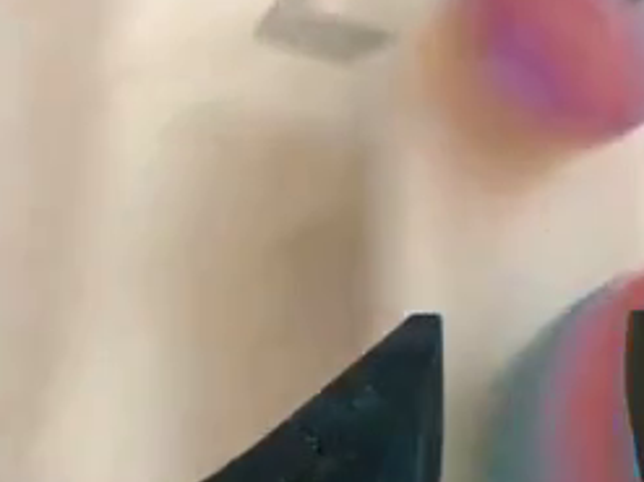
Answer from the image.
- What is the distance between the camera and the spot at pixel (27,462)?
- It's roughly 16.5 inches from the lens.
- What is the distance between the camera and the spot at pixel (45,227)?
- It's roughly 18.2 inches from the lens.
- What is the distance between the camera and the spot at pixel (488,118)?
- It's roughly 15.4 inches from the lens.
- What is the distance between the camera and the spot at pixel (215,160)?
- It's roughly 20.4 inches from the lens.
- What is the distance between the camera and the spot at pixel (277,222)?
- It's roughly 20.5 inches from the lens.
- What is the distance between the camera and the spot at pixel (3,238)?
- It's roughly 17.8 inches from the lens.
